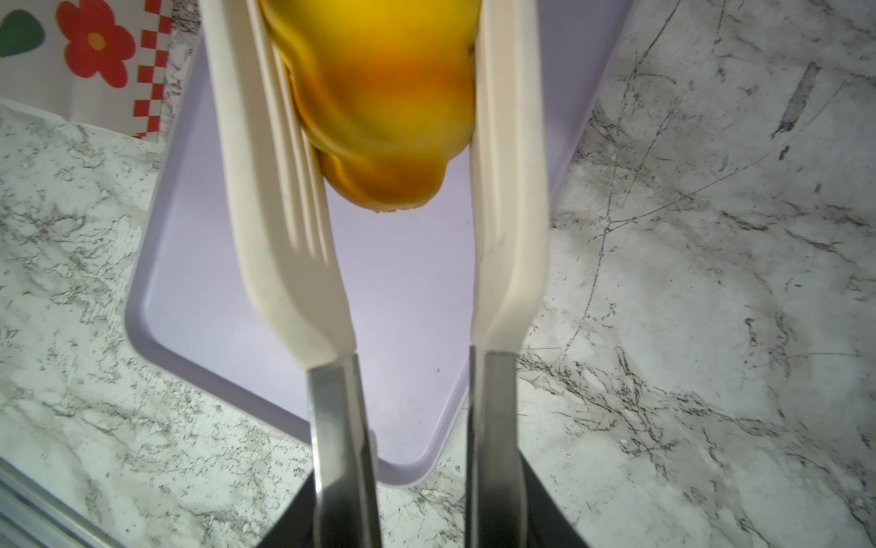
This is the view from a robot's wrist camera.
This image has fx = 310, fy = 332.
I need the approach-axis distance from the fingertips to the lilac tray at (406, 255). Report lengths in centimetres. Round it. Around 14 centimetres
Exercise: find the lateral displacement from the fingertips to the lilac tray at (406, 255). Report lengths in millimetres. Left by 17 millimetres
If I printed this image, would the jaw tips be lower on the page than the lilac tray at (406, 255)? Yes
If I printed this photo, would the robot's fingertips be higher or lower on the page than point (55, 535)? Higher
